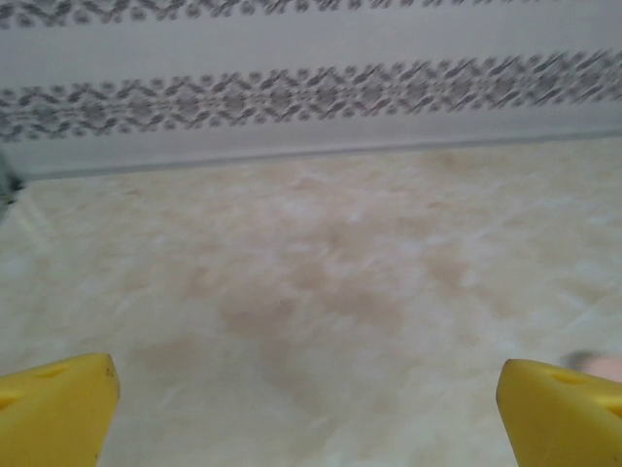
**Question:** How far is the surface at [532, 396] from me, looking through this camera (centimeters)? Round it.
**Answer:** 8

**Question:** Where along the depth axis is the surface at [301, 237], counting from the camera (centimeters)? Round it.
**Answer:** 41

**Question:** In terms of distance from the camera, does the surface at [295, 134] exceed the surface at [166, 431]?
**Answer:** yes

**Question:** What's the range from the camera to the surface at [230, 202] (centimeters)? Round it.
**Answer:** 46

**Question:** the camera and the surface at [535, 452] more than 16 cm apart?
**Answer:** no

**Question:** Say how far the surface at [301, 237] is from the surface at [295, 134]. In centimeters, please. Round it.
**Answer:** 19

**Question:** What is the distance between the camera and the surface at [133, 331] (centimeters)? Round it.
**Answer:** 34

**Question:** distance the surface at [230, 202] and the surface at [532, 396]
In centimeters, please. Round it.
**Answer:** 41

